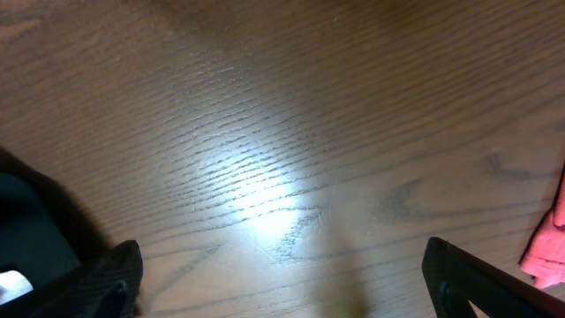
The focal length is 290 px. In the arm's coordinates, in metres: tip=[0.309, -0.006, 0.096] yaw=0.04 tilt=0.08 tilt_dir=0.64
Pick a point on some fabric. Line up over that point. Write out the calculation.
Fabric: pixel (542, 264)
Spot straight below the gripper: (270, 150)
Gap right in the picture ≈ 0.231 m
Gap up in the picture ≈ -0.107 m
Picture right, in the arm's axes = (cos(yaw), sin(yaw)) = (cos(0.04), sin(0.04)) = (0.999, 0.040)
Picture up, in the arm's axes = (-sin(yaw), cos(yaw)) = (-0.040, 0.999)
Move = gap right · picture right + gap up · picture up = 0.231 · (0.999, 0.040) + (-0.107) · (-0.040, 0.999) = (0.235, -0.098) m
New position = tip + move = (0.309, -0.006) + (0.235, -0.098) = (0.544, -0.104) m
Distance to move = √(0.235² + (-0.098)²) = 0.255 m
Lined up already (within 0.02 m)? 0.255 ≥ 0.02, so no
